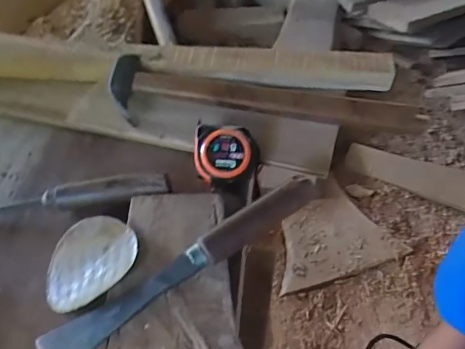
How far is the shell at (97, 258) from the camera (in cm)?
38.1
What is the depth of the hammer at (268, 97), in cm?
49.0
